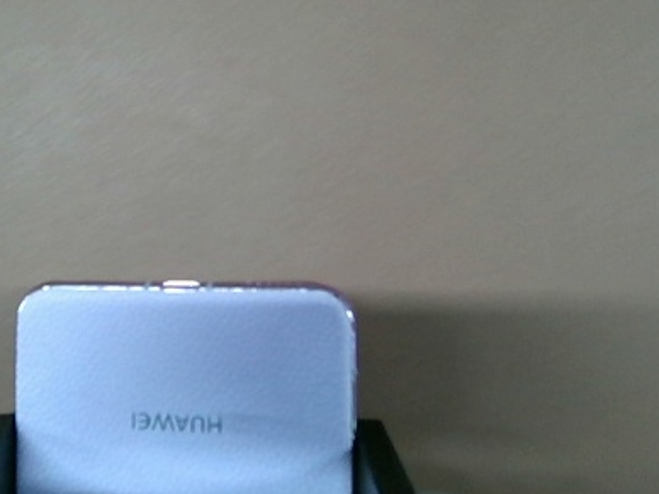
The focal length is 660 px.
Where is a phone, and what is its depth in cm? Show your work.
Pixel: (185, 413)
Edges: (17, 445), (352, 445)
Size in the image = 352 − 17 = 335 px
Actual size ≈ 7.0 cm
Distance from the camera = focal length × actual size / size in the image = 660 × 7.0 / 335 = 13.8 cm
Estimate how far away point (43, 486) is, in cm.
13.7
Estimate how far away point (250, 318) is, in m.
0.138
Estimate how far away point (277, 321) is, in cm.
13.7
